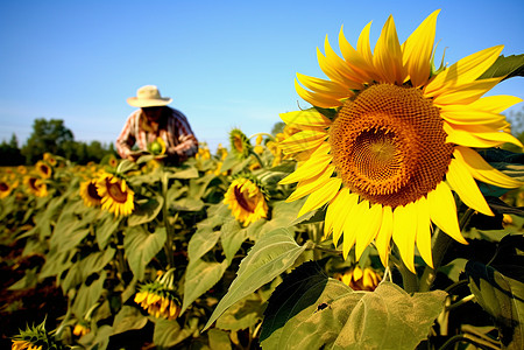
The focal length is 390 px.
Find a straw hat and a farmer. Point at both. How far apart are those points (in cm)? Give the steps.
Straw hat: pixel (148, 98), depth ≈ 294.0 cm
Farmer: pixel (156, 127), depth ≈ 294.5 cm
Offset across the image ≈ 22.5 cm
Depth offset = 294.5 - 294.0 = 0.5 cm
Total distance = sqrt(offset across the image^2 + depth offset^2) = sqrt(22.5^2 + 0.5^2) = 22.5 cm
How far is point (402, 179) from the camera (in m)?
0.814
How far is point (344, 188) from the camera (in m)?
0.903
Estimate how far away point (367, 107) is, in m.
0.836
